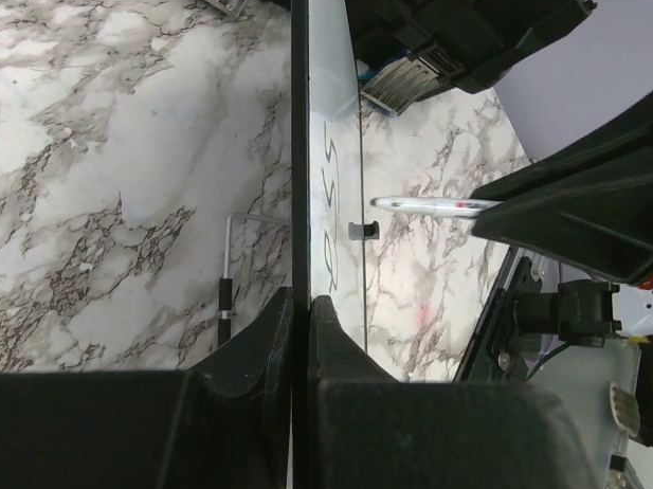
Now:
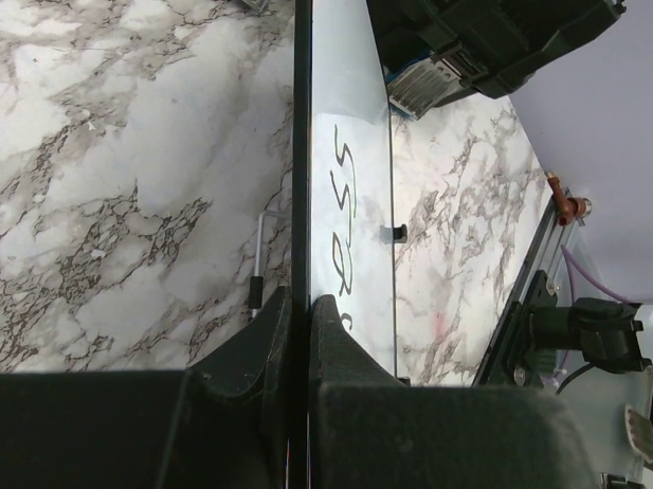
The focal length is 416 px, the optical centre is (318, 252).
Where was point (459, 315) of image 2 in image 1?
[444, 305]
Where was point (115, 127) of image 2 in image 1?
[97, 143]
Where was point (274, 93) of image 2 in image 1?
[254, 98]
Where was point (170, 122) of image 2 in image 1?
[151, 134]
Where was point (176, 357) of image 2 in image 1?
[166, 360]
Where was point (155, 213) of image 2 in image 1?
[139, 224]
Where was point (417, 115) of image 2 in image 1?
[398, 112]
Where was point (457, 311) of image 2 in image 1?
[441, 301]
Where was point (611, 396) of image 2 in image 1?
[596, 375]
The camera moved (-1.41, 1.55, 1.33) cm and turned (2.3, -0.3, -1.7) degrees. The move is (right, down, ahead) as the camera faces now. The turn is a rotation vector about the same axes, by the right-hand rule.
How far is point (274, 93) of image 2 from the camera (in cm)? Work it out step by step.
In image 1: (254, 98)
Lens distortion: small
With the camera's turn undone = (254, 98) rotated by (-2.3, 0.3, 1.7) degrees = (261, 115)
Disparity in y = 115 - 93 = 22 px
Pixels from centre = 115 - 252 = -137 px
Depth = (focal length * move down - pixels from centre * move ahead) / disparity = (416 * 1.55 - (-137) * 1.33) / 22 = (644.8 - (-182.21)) / 22 = 827.01 / 22 = 37.6 cm
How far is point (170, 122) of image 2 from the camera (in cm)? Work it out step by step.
In image 1: (151, 134)
Lens distortion: small
With the camera's turn undone = (151, 134) rotated by (-2.3, 0.3, 1.7) degrees = (159, 147)
Disparity in y = 147 - 122 = 25 px
Pixels from centre = 147 - 252 = -105 px
Depth = (focal length * move down - pixels from centre * move ahead) / disparity = (416 * 1.55 - (-105) * 1.33) / 25 = (644.8 - (-139.65)) / 25 = 784.45 / 25 = 31.4 cm
